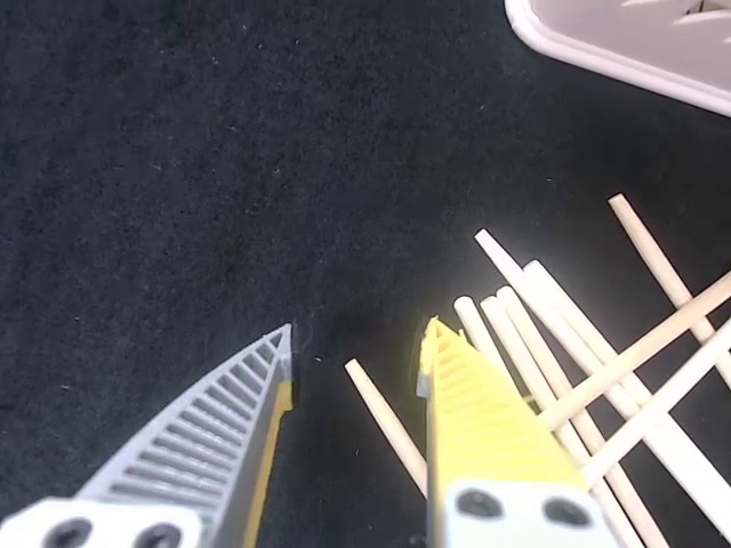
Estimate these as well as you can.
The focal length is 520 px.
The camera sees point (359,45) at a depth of 15.9 cm.
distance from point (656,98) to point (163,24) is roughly 15.3 cm
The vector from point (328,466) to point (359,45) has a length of 12.5 cm.
